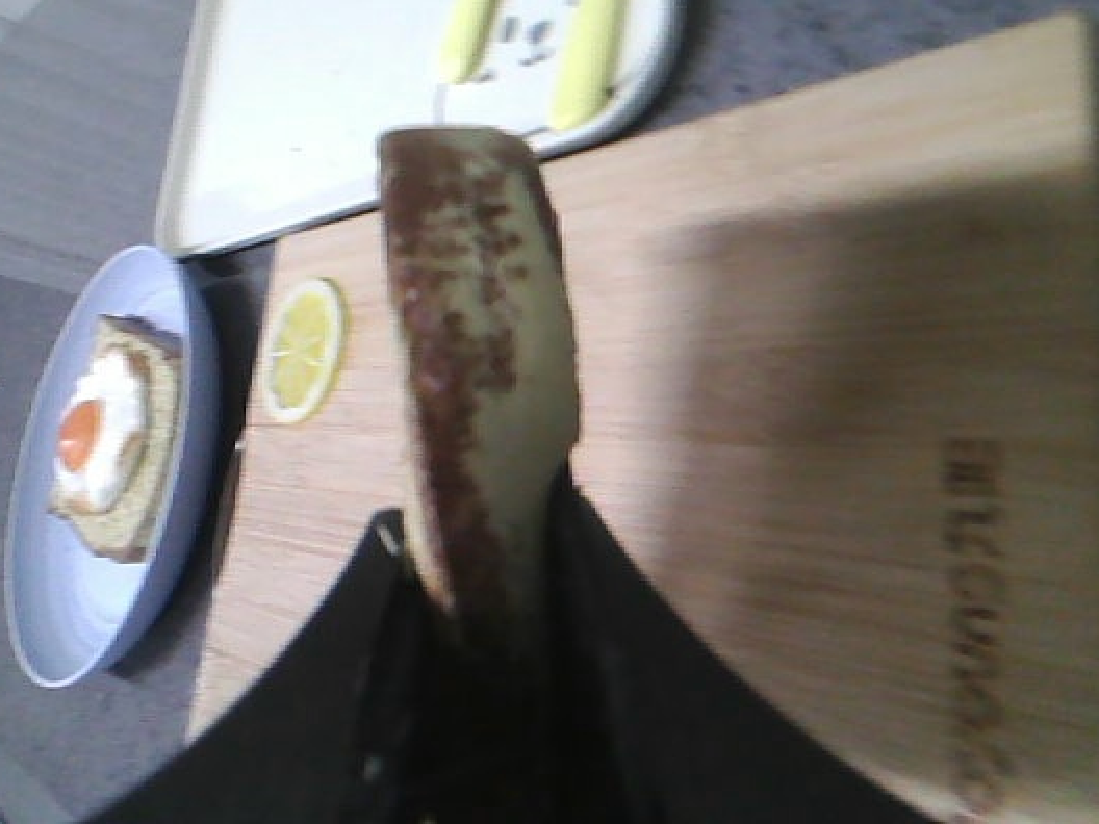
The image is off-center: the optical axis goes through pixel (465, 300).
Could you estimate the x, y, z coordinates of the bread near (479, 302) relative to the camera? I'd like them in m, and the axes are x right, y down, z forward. (0.001, 0.000, 0.102)
